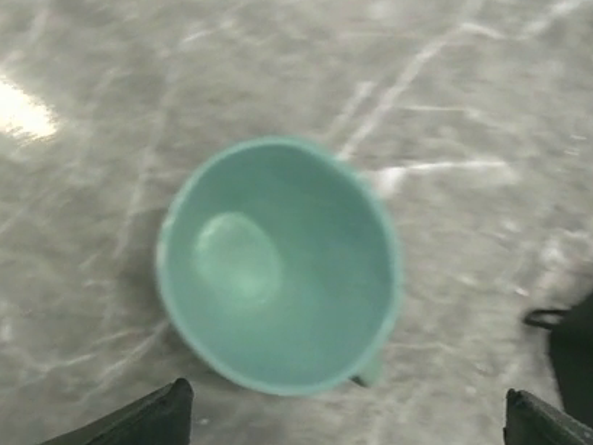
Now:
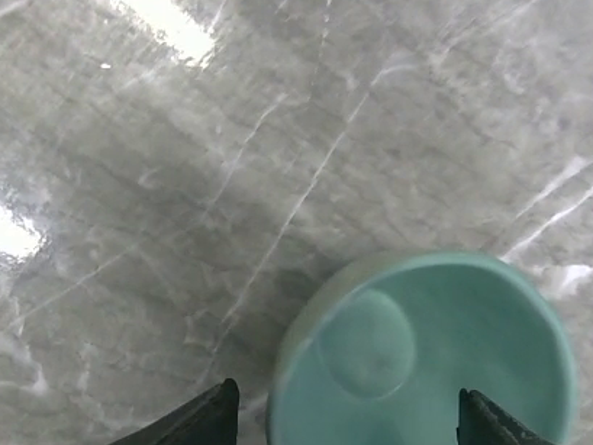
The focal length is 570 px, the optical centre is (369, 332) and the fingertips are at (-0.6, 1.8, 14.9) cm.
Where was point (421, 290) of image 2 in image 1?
[262, 197]
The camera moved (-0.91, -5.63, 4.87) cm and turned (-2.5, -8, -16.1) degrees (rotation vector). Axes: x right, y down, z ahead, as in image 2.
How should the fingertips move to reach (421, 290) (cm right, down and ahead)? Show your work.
Same point in image 1: (262, 197)
Lens distortion: small
Without the rotation = (262, 197) rotated by (2.5, 8, 16.1) degrees = (386, 159)
Parallax in y = 159 - 290 = -131 px
Pixels from centre = 159 - 332 = -173 px
Depth = (focal length · move down - pixels from centre · move ahead) / parallax = (570 · (-5.63) - (-173) · 4.87) / (-131) = (-3209.1 - (-842.51)) / (-131) = -2366.59 / (-131) = 18.1 cm
Right of the camera = (x - centre x) · depth / focal length = (421 - 369) · 18.1 / 570 = 1.7 cm
Down from the camera = (y - centre y) · depth / focal length = (290 - 332) · 18.1 / 570 = -1.3 cm
Offset = (right, down, depth) - fingertips = (1.7, -1.3, 18.1) - (-0.6, 1.8, 14.9) = (2.3, -3.1, 3.2) cm
Would the fingertips close on that exact spot? no
